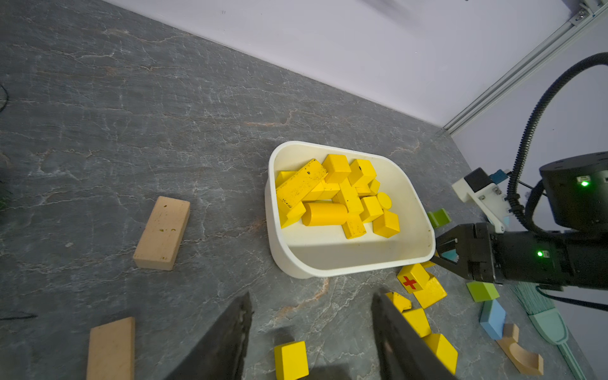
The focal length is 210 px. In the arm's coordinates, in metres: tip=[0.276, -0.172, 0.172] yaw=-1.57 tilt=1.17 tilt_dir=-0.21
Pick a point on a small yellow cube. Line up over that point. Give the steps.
Small yellow cube: at (290, 358)
Where the gripper would land: (235, 336)
Error right in the image ≈ 0.048 m
Error up in the image ≈ -0.016 m
Image right, in the arm's axes = (cos(yaw), sin(yaw)) = (cos(-1.57), sin(-1.57)) = (0.001, -1.000)
Image up, in the arm's axes = (-sin(yaw), cos(yaw)) = (1.000, 0.001)
Move = error right × image right + error up × image up = 0.048 × (0.001, -1.000) + (-0.016) × (1.000, 0.001) = (-0.016, -0.048) m
New position = tip + move = (0.276, -0.172) + (-0.016, -0.048) = (0.260, -0.220) m
Length of the move = √((-0.016)² + (-0.048)²) = 0.051 m
Already lined up (within 0.02 m)? 0.051 ≥ 0.02, so no
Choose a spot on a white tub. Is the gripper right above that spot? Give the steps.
White tub: at (311, 251)
Where the gripper would land: (235, 336)
Error right in the image ≈ 0.081 m
Error up in the image ≈ 0.092 m
Image right, in the arm's axes = (cos(yaw), sin(yaw)) = (cos(-1.57), sin(-1.57)) = (0.001, -1.000)
Image up, in the arm's axes = (-sin(yaw), cos(yaw)) = (1.000, 0.001)
Move = error right × image right + error up × image up = 0.081 × (0.001, -1.000) + 0.092 × (1.000, 0.001) = (0.092, -0.081) m
New position = tip + move = (0.276, -0.172) + (0.092, -0.081) = (0.368, -0.253) m
Length of the move = √(0.092² + (-0.081)²) = 0.123 m
Lined up (within 0.02 m)? 0.123 ≥ 0.02, so no
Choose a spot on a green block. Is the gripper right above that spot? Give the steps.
Green block: at (482, 290)
Where the gripper would land: (235, 336)
Error right in the image ≈ 0.401 m
Error up in the image ≈ 0.072 m
Image right, in the arm's axes = (cos(yaw), sin(yaw)) = (cos(-1.57), sin(-1.57)) = (0.001, -1.000)
Image up, in the arm's axes = (-sin(yaw), cos(yaw)) = (1.000, 0.001)
Move = error right × image right + error up × image up = 0.401 × (0.001, -1.000) + 0.072 × (1.000, 0.001) = (0.072, -0.401) m
New position = tip + move = (0.276, -0.172) + (0.072, -0.401) = (0.348, -0.573) m
Length of the move = √(0.072² + (-0.401)²) = 0.407 m
Lined up (within 0.02 m)? 0.407 ≥ 0.02, so no
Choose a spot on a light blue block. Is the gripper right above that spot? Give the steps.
Light blue block: at (492, 317)
Where the gripper would land: (235, 336)
Error right in the image ≈ 0.411 m
Error up in the image ≈ 0.035 m
Image right, in the arm's axes = (cos(yaw), sin(yaw)) = (cos(-1.57), sin(-1.57)) = (0.001, -1.000)
Image up, in the arm's axes = (-sin(yaw), cos(yaw)) = (1.000, 0.001)
Move = error right × image right + error up × image up = 0.411 × (0.001, -1.000) + 0.035 × (1.000, 0.001) = (0.035, -0.411) m
New position = tip + move = (0.276, -0.172) + (0.035, -0.411) = (0.311, -0.583) m
Length of the move = √(0.035² + (-0.411)²) = 0.412 m
Lined up (within 0.02 m)? 0.412 ≥ 0.02, so no
